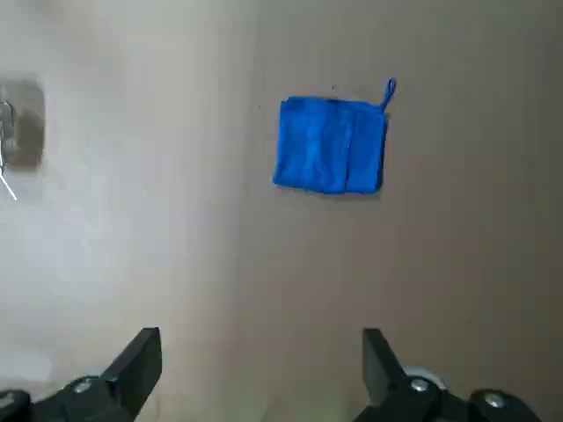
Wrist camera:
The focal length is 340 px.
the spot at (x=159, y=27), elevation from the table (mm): 0
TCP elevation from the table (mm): 434
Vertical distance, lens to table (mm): 578
